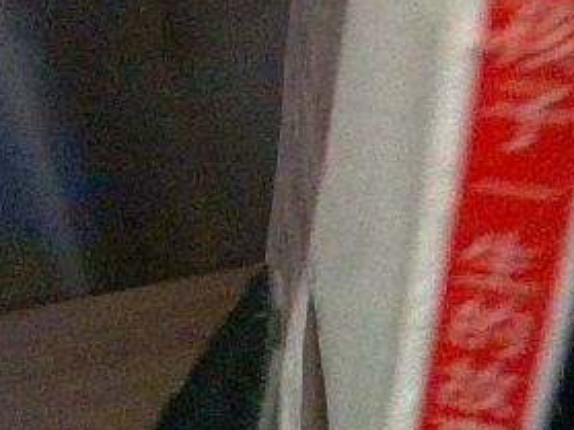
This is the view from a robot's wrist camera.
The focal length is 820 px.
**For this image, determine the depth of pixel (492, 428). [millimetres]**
About 64mm.

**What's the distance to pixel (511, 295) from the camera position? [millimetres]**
About 61mm.

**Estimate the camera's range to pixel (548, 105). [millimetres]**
About 56mm.

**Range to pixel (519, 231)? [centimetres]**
About 5.9cm.

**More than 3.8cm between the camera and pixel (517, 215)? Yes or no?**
Yes.

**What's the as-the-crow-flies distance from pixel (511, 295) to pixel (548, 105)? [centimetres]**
About 1.4cm.

